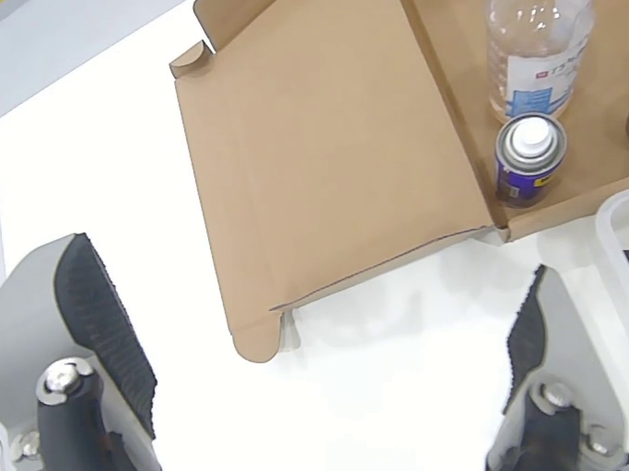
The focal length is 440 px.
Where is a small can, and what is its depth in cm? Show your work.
Pixel: (530, 146)
Endpoints: (495, 160), (562, 160)
Size in the image = 562 - 495 = 67 px
Physical size ≈ 4.1 cm
Depth = focal length * physical size / size in the image = 440 * 4.1 / 67 = 26.9 cm
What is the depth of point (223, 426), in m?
0.44
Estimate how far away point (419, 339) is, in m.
0.39
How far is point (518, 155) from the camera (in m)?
0.28
